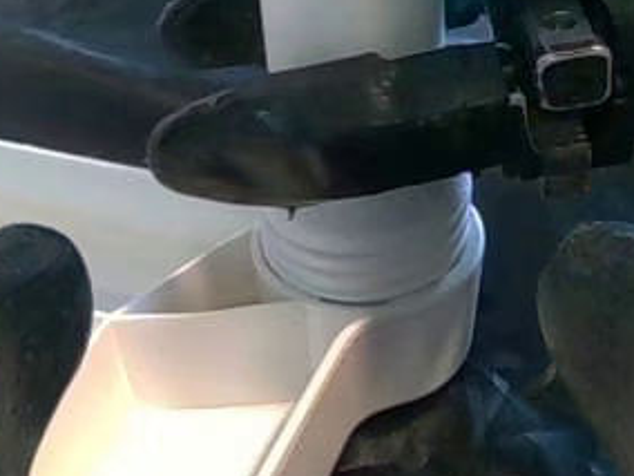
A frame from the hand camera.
If you measured from the camera, would the corner socket at 380,289 or the surface at 255,115 be closer? The surface at 255,115.
which one closer to camera, the surface at 483,106 or the surface at 369,412? The surface at 483,106.
how far away is the surface at 7,103 from the camera in this shot 0.337 m.
Report the depth value at the surface at 16,255. 0.089 m.
What's the distance to the surface at 262,162 from the camera position? 0.171 m.
In this photo, does the surface at 68,358 lie less than 0.2 m from the point the shot was taken from? (yes/no) Yes.
